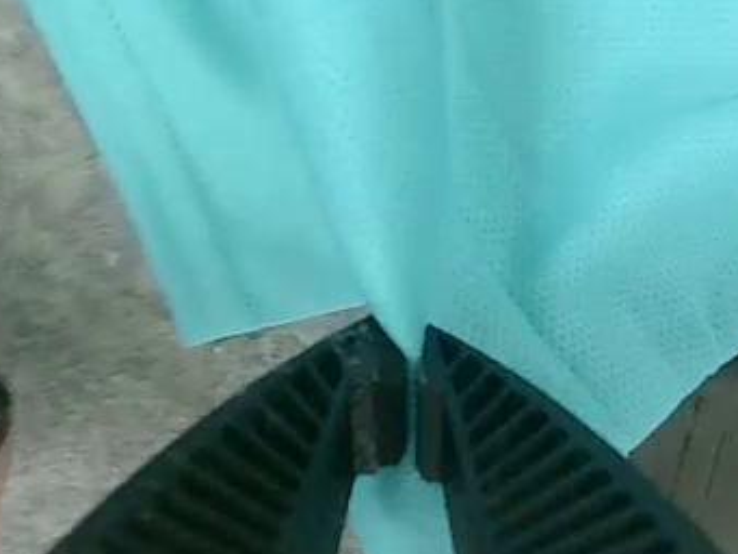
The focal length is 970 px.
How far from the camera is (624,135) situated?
16.5 centimetres

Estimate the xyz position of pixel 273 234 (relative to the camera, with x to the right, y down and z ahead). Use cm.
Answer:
(-2.1, -0.9, 21.8)

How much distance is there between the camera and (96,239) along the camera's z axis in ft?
0.764

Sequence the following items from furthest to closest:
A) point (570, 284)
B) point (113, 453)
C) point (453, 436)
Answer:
point (113, 453), point (570, 284), point (453, 436)

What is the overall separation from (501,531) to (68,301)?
0.169 metres

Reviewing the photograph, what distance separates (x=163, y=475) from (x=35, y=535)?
0.204 metres

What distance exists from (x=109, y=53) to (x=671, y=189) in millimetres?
117

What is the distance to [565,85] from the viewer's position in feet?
0.540

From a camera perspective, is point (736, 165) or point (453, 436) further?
point (736, 165)

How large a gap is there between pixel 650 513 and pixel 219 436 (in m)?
0.045

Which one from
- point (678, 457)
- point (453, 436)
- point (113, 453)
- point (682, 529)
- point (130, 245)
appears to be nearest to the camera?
point (682, 529)

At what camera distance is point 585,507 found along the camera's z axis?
0.319ft

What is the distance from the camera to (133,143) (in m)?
0.214

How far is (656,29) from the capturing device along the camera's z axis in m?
0.164

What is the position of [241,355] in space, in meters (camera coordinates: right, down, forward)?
(-0.031, 0.019, 0.245)

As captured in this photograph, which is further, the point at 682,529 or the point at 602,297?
the point at 602,297

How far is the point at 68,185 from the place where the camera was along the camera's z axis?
227mm

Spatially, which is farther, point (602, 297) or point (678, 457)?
point (678, 457)

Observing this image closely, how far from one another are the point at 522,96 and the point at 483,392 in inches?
2.50

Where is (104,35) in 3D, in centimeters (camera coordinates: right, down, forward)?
(-5.4, -4.9, 20.3)

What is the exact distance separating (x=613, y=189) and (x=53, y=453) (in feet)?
0.554

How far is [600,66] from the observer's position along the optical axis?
16.4 cm

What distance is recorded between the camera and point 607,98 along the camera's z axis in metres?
0.165
